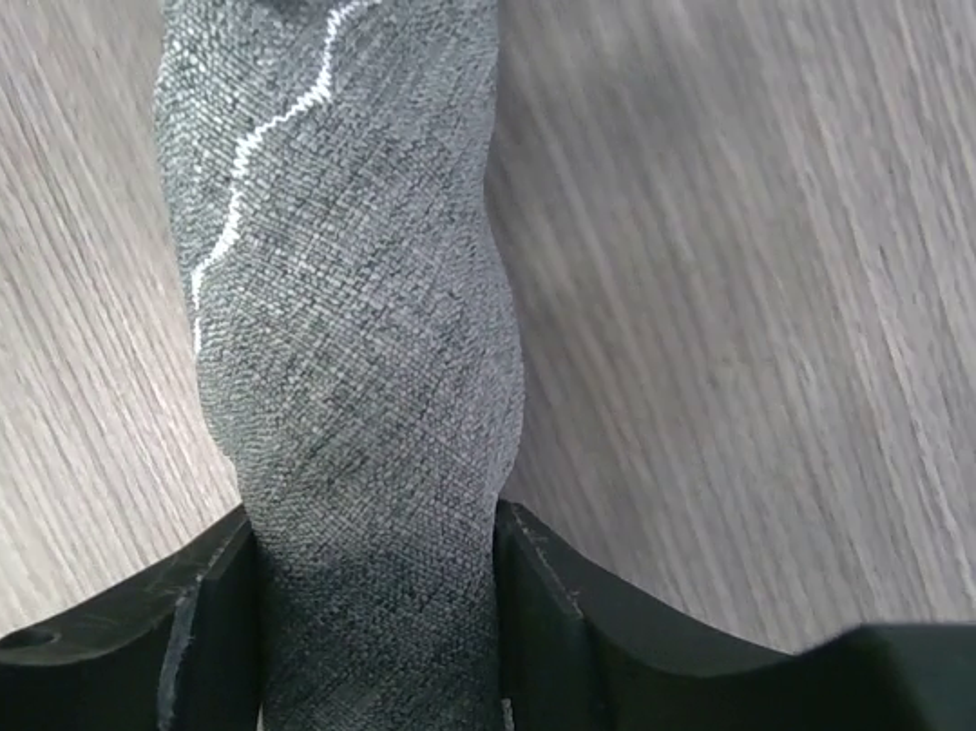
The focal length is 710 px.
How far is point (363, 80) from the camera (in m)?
0.10
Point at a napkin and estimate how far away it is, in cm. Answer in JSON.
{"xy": [344, 326], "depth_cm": 10.4}
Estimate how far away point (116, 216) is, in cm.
15.2
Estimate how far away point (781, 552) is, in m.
0.14
